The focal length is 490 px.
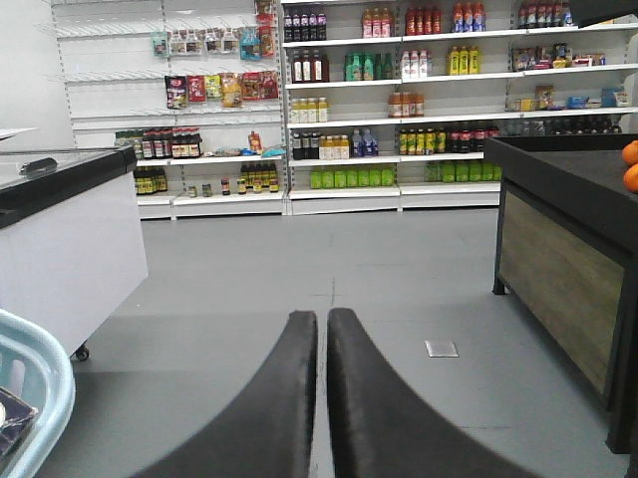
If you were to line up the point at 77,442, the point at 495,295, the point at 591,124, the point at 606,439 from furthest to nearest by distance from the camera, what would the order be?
the point at 591,124, the point at 495,295, the point at 77,442, the point at 606,439

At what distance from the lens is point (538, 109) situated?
3.864 meters

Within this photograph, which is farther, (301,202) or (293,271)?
(301,202)

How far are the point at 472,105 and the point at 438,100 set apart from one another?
0.275m

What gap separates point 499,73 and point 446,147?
712 millimetres

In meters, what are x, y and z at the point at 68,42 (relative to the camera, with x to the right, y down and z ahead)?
(-1.974, -1.446, 3.983)

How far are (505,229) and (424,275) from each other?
57.8cm

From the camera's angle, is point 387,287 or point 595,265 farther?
point 387,287

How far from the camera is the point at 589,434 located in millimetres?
1450

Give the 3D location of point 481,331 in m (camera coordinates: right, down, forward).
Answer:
(0.686, 0.448, 2.048)

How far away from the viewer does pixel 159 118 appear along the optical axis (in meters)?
4.117

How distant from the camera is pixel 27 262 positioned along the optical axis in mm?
1202

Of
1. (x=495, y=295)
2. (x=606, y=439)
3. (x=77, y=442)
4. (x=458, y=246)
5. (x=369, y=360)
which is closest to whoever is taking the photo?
(x=369, y=360)

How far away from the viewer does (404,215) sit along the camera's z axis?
376.1 cm

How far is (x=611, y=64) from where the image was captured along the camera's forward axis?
3803mm

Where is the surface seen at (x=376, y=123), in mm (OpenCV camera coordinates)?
(467, -768, 3820)

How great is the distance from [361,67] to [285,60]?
0.637m

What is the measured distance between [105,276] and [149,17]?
2.986 m

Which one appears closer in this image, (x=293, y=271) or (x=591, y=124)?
(x=293, y=271)

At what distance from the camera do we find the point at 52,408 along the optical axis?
279mm

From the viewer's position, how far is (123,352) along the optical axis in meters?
2.024

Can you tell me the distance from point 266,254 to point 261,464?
9.960 ft

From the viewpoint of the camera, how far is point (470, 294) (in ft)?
7.825
